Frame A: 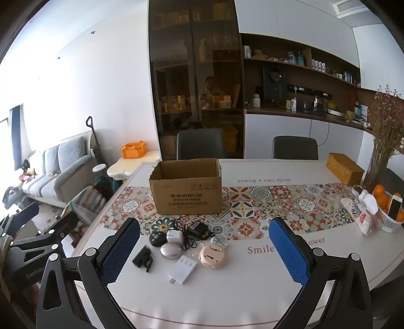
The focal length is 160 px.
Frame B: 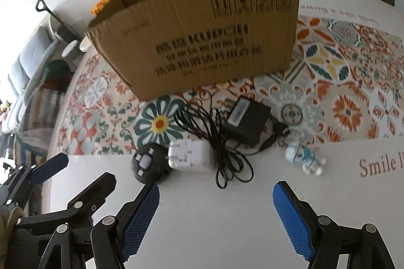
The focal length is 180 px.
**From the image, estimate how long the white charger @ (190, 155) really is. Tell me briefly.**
Estimated 4.7 centimeters.

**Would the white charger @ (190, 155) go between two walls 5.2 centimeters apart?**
yes

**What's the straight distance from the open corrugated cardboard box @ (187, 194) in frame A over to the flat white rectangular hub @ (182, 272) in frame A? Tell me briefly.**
Approximately 24.3 centimeters.

